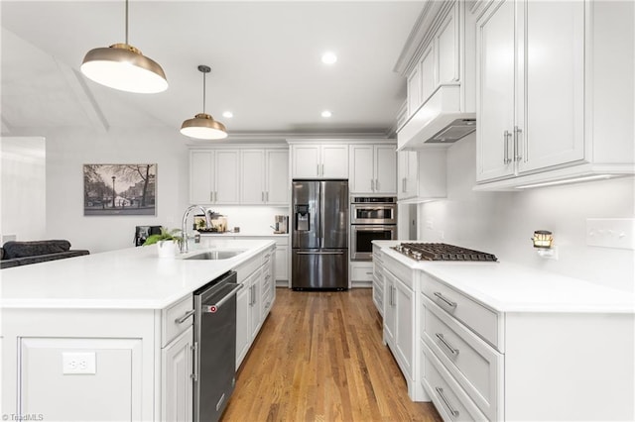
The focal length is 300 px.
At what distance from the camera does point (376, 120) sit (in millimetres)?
4785

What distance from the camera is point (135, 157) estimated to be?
18.5 feet

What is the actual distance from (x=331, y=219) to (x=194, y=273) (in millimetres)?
3323

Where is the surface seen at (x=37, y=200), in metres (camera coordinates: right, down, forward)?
(-5.20, -0.19, 5.51)

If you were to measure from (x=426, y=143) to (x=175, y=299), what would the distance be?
2359mm

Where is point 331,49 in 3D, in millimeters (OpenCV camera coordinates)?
(131, -1479, 2709)

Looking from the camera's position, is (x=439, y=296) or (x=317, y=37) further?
(x=317, y=37)

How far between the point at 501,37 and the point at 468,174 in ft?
3.85

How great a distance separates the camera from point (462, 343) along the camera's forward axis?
4.42 feet

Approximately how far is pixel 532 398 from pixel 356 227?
12.6 feet

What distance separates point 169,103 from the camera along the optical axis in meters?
4.18

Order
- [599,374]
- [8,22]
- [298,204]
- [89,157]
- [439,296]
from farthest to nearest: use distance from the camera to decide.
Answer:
[89,157], [298,204], [8,22], [439,296], [599,374]

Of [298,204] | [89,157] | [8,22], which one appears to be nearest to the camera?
[8,22]

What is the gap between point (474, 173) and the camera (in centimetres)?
235

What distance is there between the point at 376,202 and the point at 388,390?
10.6 ft

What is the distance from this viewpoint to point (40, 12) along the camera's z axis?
2275 millimetres

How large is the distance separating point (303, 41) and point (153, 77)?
136cm

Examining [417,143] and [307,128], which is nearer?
[417,143]

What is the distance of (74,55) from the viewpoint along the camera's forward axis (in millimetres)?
2947

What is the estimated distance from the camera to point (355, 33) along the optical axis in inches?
97.5

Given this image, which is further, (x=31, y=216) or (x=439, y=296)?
(x=31, y=216)

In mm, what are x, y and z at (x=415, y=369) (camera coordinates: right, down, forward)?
(631, 1022, 1918)

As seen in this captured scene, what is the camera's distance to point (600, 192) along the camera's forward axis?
1.29m
